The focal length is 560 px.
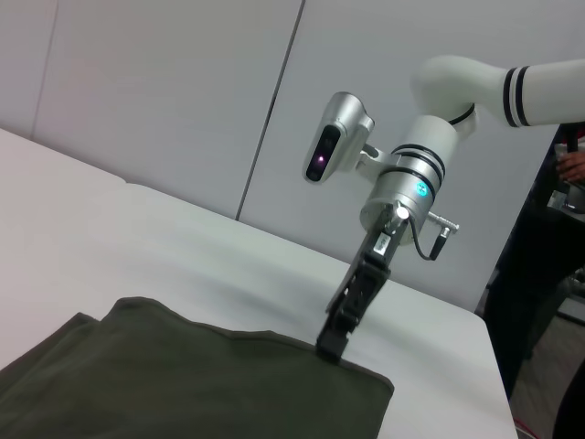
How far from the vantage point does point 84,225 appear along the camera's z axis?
65.4cm

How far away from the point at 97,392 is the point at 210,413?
80mm

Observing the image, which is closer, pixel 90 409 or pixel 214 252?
pixel 90 409

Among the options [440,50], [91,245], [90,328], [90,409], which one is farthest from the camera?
[440,50]

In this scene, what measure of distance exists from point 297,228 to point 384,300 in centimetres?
18.4

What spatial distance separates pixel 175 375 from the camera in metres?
0.431

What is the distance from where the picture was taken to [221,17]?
79.8 centimetres

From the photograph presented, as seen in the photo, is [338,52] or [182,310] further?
[338,52]

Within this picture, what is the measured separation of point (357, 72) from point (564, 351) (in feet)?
7.137

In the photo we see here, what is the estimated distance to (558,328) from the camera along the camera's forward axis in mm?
2757

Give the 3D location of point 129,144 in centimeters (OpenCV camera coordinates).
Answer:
(-24.5, -12.2, 87.6)

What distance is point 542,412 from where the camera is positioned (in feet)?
6.108

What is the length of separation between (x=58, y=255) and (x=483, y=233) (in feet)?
1.833

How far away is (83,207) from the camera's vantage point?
708 mm

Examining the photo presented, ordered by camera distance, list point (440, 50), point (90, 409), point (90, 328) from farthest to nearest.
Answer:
point (440, 50) > point (90, 328) > point (90, 409)

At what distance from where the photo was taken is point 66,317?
0.461 metres

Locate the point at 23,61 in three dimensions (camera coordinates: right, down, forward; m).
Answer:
(-0.411, -0.253, 0.880)

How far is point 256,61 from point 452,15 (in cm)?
27.2

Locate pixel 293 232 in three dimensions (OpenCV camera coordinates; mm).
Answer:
(12, 15, 851)

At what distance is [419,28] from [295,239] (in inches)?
13.50

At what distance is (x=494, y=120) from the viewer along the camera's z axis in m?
0.754

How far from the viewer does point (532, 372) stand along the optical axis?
214.9 centimetres

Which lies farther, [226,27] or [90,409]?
[226,27]
